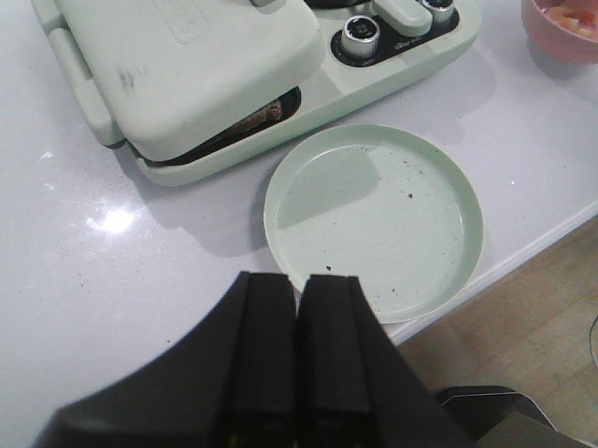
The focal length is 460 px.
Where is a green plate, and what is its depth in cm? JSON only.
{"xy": [374, 219], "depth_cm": 40.1}
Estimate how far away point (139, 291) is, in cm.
37.1
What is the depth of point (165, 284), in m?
0.38
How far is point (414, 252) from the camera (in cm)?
38.9
